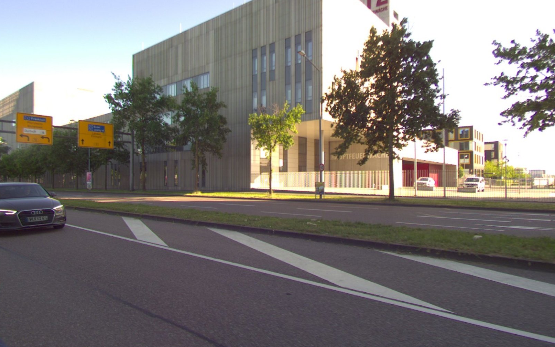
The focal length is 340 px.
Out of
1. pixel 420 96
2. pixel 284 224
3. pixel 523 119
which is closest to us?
pixel 284 224

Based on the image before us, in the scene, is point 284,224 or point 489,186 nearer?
point 284,224

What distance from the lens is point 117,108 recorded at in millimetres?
41253

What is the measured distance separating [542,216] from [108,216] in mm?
17184

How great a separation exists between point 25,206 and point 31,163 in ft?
219

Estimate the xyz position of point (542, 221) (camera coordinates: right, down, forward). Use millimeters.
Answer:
(8814, 1564, 11753)

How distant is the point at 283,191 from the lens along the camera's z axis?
36230mm

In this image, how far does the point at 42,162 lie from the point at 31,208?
2386 inches

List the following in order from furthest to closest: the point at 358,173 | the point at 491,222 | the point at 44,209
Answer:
1. the point at 358,173
2. the point at 491,222
3. the point at 44,209

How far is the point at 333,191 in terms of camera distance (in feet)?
112

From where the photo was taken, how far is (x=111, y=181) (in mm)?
60357

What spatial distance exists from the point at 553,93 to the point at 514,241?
14.1 metres

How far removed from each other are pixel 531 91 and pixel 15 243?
80.9ft

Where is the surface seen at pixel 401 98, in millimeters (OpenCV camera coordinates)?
(8564, -5055, 24016)

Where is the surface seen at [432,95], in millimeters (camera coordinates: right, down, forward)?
(8970, -4365, 20163)

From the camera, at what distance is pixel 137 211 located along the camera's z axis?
12.9 m

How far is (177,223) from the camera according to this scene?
1074cm

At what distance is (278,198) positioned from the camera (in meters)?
26.7

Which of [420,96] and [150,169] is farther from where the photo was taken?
[150,169]

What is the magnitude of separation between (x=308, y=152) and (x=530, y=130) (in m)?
32.2

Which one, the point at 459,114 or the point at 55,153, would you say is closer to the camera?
the point at 459,114

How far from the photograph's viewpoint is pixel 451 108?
21.3 meters

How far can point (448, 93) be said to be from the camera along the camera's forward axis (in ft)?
64.4
